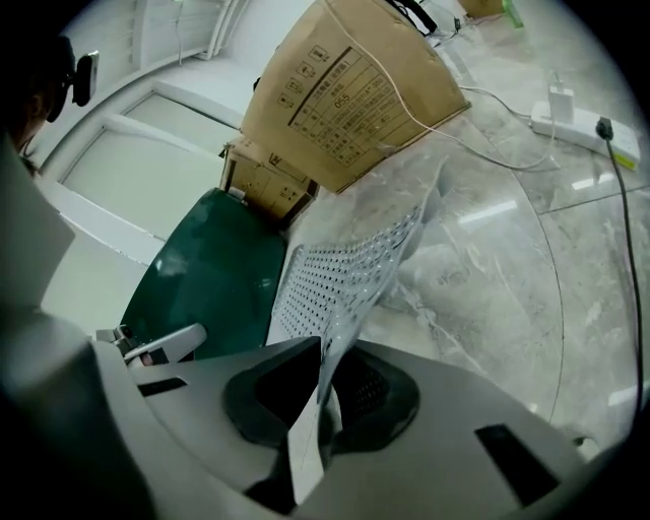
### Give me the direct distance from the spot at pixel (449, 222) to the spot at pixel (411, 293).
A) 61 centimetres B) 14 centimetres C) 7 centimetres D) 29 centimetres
B

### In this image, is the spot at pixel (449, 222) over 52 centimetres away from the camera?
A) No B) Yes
A

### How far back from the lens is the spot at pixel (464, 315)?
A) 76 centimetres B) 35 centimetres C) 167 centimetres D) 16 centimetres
D

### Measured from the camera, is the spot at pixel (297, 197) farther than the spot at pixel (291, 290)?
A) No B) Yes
B

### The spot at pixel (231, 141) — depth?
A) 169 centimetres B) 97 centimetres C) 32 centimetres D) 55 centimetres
D

